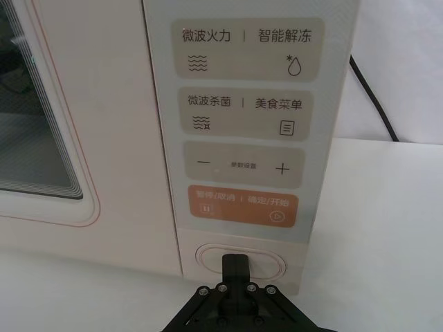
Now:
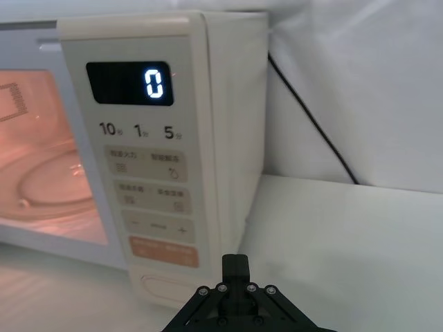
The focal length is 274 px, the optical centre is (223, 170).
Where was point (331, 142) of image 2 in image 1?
[373, 94]
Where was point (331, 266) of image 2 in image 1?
[407, 228]
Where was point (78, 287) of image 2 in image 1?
[95, 269]
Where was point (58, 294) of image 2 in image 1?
[69, 279]
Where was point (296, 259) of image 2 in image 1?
[363, 221]
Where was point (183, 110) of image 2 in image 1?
out of view
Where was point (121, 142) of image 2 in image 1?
[206, 13]
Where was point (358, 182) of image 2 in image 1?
[397, 139]
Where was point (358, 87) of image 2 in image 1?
[417, 21]
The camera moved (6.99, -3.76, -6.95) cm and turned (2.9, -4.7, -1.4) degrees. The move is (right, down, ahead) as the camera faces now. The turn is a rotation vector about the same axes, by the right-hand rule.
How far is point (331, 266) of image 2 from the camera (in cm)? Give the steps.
Same point in image 1: (407, 228)
Lens distortion: small
With the camera's turn undone = (407, 228) rotated by (-2.9, 4.7, 1.4) degrees = (443, 252)
Shift in x = 443 - 331 = 112 px
Pixels from centre = 443 - 223 = 220 px
Depth = (focal length · move right - pixels from centre · move ahead) / shift = (274 · 6.99 - 220 · (-6.95)) / 112 = (1915.26 - (-1529)) / 112 = 3444.26 / 112 = 30.8 cm
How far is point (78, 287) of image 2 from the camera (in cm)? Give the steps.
Same point in image 1: (95, 269)
Lens distortion: small
With the camera's turn undone = (95, 269) rotated by (-2.9, 4.7, 1.4) degrees = (117, 278)
Shift in x = 117 - 78 = 39 px
Pixels from centre = 117 - 223 = -106 px
Depth = (focal length · move right - pixels from centre · move ahead) / shift = (274 · 6.99 - (-106) · (-6.95)) / 39 = (1915.26 - 736.7) / 39 = 1178.56 / 39 = 30.2 cm
